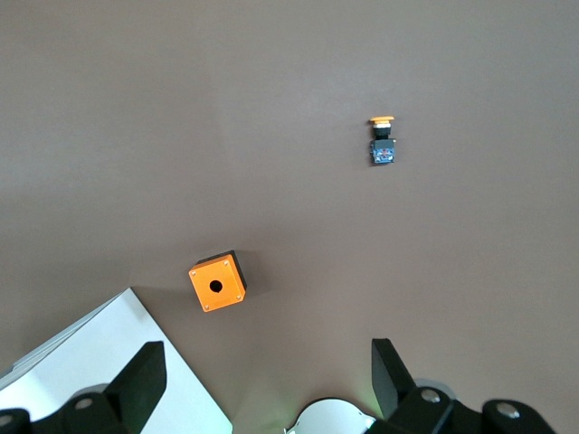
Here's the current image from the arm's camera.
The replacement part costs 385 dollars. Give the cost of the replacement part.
The replacement part costs 385 dollars.
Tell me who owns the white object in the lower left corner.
Can't tell from the photo
Please tell me the depth of the point at (364, 370) as seen from the camera. I need it in centimetres.
about 68.7 centimeters
Need depth of the point at (225, 188) from the camera. I need it in centimetres.
about 62.3 centimeters
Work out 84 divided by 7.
12
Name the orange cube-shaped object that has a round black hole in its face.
A small box (enclosure)
Let me know the depth of the point at (139, 269). I need it in centimetres.
about 64.8 centimeters
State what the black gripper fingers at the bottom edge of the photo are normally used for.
Grasping and holding objects
Which is at less depth: the point at (434, 309) or the spot at (99, 371)?
the spot at (99, 371)
